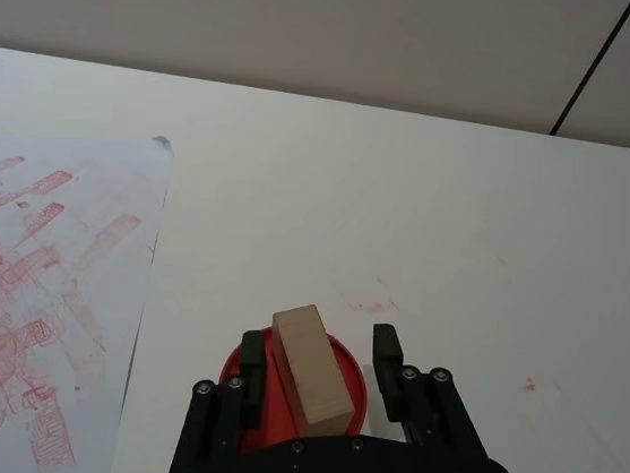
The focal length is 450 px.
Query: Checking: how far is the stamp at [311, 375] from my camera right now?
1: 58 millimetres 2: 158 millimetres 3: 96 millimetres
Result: 2
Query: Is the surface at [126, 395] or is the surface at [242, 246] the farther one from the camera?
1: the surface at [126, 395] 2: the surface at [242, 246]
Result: 2
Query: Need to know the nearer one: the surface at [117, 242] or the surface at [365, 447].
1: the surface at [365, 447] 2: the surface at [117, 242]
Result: 1
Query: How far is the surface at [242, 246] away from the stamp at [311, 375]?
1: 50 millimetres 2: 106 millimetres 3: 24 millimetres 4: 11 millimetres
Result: 2
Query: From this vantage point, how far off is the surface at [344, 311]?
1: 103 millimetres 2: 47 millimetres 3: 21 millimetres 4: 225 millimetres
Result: 4
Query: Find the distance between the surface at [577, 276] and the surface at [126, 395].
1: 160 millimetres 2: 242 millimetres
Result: 2
